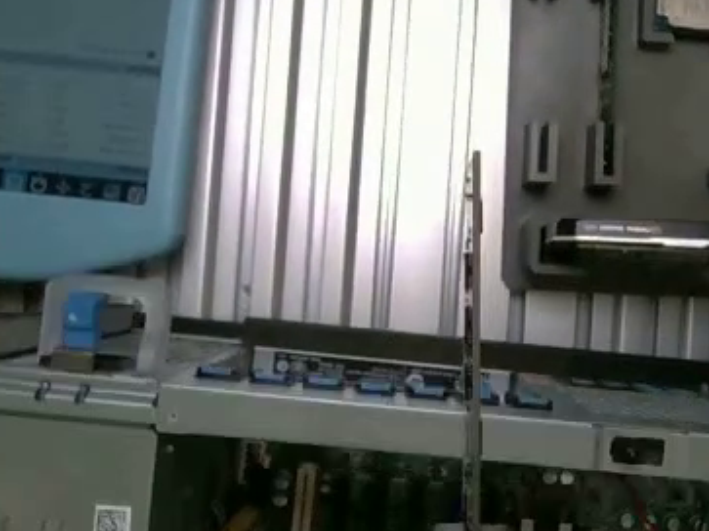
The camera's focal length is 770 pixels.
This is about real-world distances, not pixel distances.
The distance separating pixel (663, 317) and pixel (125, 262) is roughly 30.3 cm.
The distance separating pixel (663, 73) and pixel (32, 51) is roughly 35.1 cm.
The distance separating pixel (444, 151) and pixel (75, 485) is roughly 26.6 cm.
